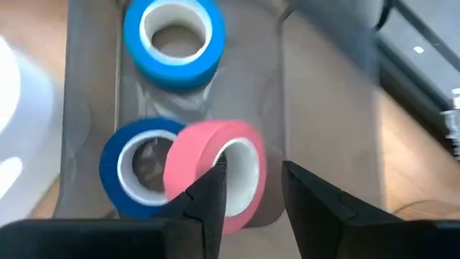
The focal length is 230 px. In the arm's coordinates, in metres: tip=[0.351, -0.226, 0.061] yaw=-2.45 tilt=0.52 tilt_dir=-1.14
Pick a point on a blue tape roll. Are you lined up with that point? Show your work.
Blue tape roll: pixel (180, 74)
Going straight down, the gripper lands at: (242, 169)
Gap right in the picture ~ -0.037 m
Gap up in the picture ~ 0.057 m
Picture right, in the arm's axes = (cos(yaw), sin(yaw)) = (cos(-2.45), sin(-2.45)) = (-0.770, -0.638)
Picture up, in the arm's axes = (-sin(yaw), cos(yaw)) = (0.638, -0.770)
Move = gap right * picture right + gap up * picture up = -0.037 * (-0.770, -0.638) + 0.057 * (0.638, -0.770) = (0.065, -0.020) m
Goal = tip + move = (0.351, -0.226) + (0.065, -0.020) = (0.416, -0.246) m
Length of the move = sqrt(0.065**2 + (-0.020)**2) = 0.068 m
Lined up (within 0.02 m)? 0.068 >= 0.02, so no
